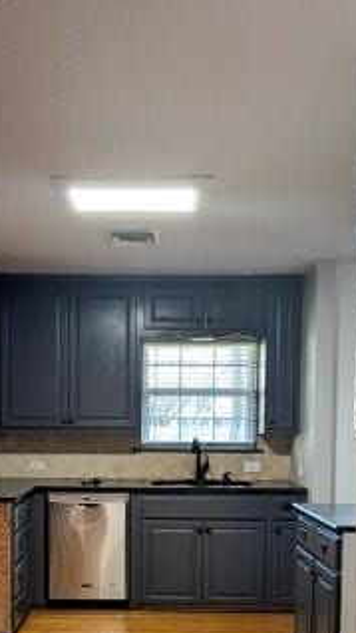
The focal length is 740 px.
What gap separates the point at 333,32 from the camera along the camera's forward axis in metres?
2.31

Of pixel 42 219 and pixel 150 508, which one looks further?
pixel 150 508

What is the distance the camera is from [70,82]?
8.47ft

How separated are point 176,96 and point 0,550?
2849 millimetres

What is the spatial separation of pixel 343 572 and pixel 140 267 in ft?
9.48

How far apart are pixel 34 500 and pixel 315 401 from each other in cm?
211

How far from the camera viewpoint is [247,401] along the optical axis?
588cm

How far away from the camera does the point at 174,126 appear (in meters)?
2.96

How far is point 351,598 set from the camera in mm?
3148

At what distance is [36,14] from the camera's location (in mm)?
2175

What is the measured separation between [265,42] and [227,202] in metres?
1.56

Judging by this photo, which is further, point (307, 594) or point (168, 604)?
point (168, 604)

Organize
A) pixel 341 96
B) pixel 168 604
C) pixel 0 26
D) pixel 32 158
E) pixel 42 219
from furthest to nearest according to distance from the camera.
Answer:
pixel 168 604
pixel 42 219
pixel 32 158
pixel 341 96
pixel 0 26

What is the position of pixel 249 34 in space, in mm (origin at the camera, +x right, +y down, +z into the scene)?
(192, -758, 2298)

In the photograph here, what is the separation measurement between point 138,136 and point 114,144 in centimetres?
13

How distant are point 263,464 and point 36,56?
4.09m

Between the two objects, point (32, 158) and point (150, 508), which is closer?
point (32, 158)

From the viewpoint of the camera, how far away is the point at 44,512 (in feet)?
17.0

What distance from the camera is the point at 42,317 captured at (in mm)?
5710

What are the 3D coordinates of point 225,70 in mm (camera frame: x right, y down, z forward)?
(140, -731, 2517)

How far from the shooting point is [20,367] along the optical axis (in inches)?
222

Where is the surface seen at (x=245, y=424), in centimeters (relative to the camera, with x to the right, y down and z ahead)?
(53, 87, 586)

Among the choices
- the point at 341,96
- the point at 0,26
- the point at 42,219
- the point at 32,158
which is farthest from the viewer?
the point at 42,219
